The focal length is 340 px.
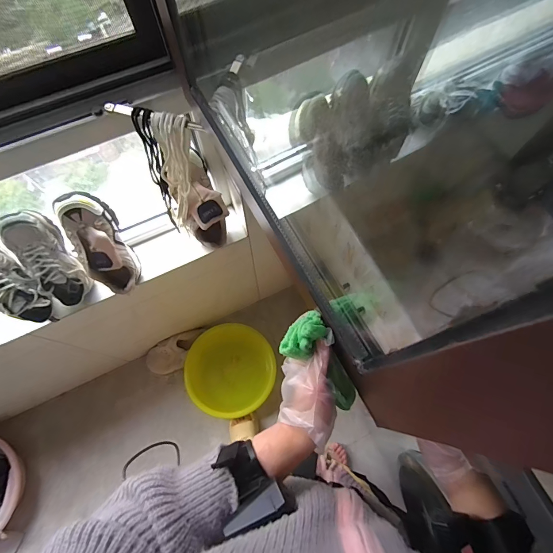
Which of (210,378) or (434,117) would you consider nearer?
(434,117)

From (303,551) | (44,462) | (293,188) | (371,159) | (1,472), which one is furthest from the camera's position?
(44,462)

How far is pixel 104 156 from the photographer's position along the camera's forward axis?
91.3 centimetres

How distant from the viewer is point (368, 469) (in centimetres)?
128.7

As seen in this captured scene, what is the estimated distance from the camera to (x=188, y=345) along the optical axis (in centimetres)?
140.6

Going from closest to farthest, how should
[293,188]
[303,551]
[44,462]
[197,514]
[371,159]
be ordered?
1. [303,551]
2. [197,514]
3. [371,159]
4. [293,188]
5. [44,462]

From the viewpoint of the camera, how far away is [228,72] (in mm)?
609

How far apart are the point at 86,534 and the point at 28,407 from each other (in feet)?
4.405

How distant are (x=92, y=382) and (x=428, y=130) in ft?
5.152

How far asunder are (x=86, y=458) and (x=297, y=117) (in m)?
1.488

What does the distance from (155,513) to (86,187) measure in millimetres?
865

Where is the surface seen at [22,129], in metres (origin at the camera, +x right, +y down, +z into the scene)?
(-0.432, -0.249, 0.577)

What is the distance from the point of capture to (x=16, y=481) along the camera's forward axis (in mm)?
1228

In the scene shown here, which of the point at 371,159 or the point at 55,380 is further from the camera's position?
the point at 55,380

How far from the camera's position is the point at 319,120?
876 millimetres

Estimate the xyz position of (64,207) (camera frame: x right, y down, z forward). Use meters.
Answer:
(-0.438, -0.143, 0.702)

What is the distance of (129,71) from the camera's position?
23.11 inches

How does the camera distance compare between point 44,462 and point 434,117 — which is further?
point 44,462

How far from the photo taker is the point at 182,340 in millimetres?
1400

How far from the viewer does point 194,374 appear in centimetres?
134.9

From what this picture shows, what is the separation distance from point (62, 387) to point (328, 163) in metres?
1.339

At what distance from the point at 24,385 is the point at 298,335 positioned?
1.352 meters

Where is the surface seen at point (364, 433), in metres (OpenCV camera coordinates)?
(0.348, 0.623, 1.343)
